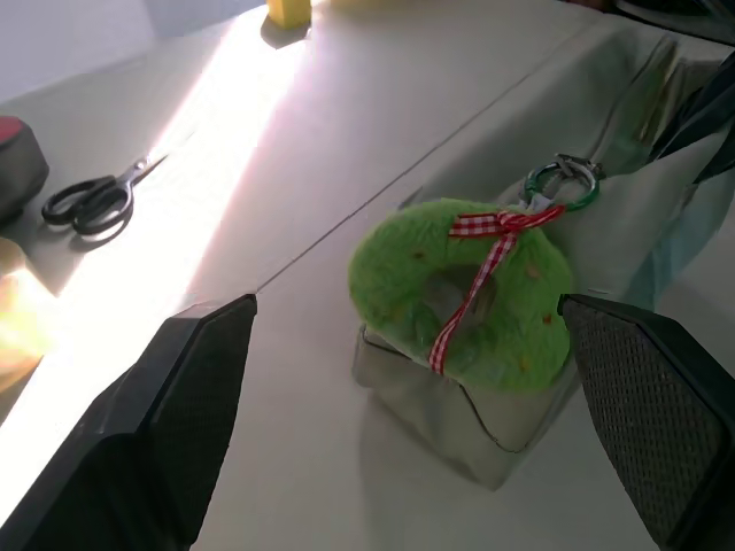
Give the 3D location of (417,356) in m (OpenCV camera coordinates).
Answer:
(0.017, 0.027, 0.160)

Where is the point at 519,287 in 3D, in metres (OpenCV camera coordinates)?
(0.047, 0.003, 0.141)

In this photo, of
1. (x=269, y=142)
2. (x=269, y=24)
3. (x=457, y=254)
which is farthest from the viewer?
(x=269, y=24)

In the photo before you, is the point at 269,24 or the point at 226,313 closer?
the point at 226,313

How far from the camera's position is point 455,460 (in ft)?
0.77

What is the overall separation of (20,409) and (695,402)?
1.045 ft

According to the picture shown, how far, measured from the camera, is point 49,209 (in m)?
0.36

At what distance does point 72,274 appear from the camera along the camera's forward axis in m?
0.33

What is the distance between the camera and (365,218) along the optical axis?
1.213 feet

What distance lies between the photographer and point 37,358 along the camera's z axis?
277 mm

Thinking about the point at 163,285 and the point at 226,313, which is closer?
the point at 226,313

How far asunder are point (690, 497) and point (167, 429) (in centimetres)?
7.2

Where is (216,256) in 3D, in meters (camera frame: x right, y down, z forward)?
(-0.114, -0.016, 0.343)

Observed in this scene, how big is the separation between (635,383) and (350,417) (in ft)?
0.64

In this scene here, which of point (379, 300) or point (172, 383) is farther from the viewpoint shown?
point (379, 300)

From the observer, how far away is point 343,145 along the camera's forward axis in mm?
438

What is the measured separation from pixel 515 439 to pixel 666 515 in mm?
135

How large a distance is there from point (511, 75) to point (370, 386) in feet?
1.46

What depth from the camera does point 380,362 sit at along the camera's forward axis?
22.8 centimetres

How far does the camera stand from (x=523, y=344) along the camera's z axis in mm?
142

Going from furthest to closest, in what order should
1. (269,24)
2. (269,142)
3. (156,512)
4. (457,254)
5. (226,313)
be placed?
1. (269,24)
2. (269,142)
3. (457,254)
4. (226,313)
5. (156,512)

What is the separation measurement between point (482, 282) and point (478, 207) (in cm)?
2.4

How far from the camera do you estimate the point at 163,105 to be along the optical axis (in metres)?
0.48
